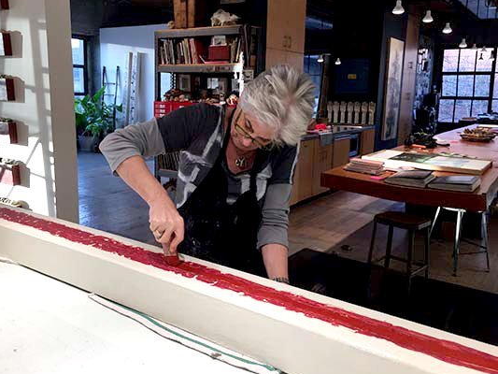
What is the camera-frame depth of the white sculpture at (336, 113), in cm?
804.7
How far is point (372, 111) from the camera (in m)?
7.85
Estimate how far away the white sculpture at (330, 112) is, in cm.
809.4
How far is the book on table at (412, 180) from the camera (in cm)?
310.2
